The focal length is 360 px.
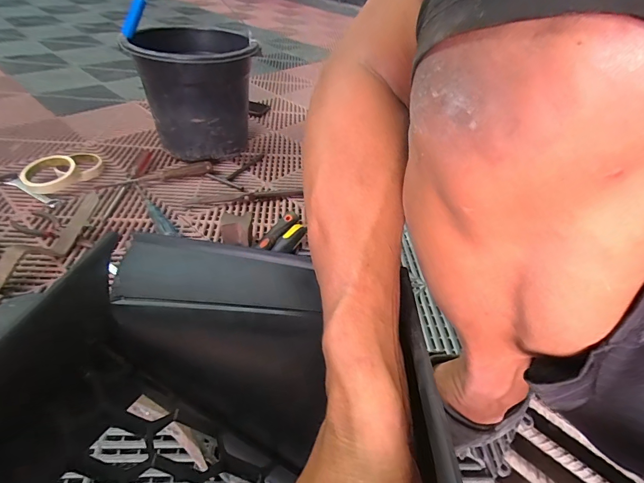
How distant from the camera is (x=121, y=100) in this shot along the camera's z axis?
3.739 ft

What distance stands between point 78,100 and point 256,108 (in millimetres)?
561

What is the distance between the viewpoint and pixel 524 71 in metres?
0.101

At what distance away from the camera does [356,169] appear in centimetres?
22.1

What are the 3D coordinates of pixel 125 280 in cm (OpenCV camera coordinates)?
(-12.9, 2.6, 23.8)

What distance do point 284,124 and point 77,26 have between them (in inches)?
66.15

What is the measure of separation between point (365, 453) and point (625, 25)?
17.2 cm

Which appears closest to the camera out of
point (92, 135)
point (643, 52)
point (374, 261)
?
point (643, 52)

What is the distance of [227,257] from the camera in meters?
0.262

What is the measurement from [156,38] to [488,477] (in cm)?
106.9

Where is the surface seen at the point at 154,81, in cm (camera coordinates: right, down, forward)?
(-33.7, -32.2, 72.4)

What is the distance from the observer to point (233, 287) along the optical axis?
0.817 feet

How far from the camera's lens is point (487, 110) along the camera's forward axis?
0.111m

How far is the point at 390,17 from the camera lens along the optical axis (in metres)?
0.217

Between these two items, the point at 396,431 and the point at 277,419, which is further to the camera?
the point at 277,419

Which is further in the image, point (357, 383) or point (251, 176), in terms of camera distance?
point (251, 176)

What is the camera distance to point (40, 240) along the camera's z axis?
24.06 inches

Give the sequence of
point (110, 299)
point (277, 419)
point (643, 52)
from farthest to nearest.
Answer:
point (277, 419)
point (110, 299)
point (643, 52)

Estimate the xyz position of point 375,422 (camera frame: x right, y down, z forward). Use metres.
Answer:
(0.025, 0.083, 0.165)

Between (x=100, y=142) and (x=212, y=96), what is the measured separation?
0.355m

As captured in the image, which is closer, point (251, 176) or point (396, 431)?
point (396, 431)

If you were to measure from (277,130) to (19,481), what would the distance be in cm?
95.8

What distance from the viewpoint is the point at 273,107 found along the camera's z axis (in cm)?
117.3
